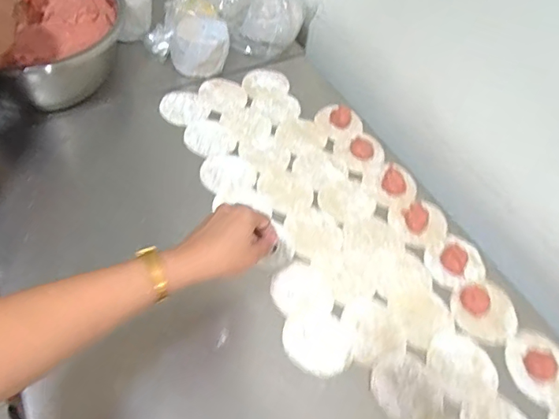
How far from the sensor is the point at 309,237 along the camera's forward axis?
67.2 cm

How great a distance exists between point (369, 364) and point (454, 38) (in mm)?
543

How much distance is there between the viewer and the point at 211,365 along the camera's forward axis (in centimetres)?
55.1

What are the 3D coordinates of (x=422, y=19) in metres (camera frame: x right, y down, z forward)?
(0.232, -0.319, 0.840)

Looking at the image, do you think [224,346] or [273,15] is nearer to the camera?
[224,346]

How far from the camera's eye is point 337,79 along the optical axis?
3.059ft

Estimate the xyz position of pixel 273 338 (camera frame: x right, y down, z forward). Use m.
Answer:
(-0.010, 0.152, 0.580)

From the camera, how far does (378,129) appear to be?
2.951 ft

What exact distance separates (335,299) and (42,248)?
38.4 centimetres

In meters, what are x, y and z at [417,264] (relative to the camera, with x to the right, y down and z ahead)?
(0.177, 0.071, 0.675)

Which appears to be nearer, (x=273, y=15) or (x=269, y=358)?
(x=269, y=358)

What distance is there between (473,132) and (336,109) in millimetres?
211

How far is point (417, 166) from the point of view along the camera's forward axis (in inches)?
33.80

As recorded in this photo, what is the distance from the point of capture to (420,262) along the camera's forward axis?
67.8cm

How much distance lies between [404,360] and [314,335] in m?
0.105

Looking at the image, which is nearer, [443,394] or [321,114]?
[443,394]

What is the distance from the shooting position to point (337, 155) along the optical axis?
767 mm

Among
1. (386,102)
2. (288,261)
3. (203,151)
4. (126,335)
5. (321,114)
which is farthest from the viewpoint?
(386,102)

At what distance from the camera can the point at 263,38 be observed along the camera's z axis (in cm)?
85.7

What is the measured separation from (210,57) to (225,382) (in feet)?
1.676

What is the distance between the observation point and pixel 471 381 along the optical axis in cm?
59.0

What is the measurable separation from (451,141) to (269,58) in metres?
0.340

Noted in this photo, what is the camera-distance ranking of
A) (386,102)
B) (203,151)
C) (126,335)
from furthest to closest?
(386,102) > (203,151) > (126,335)
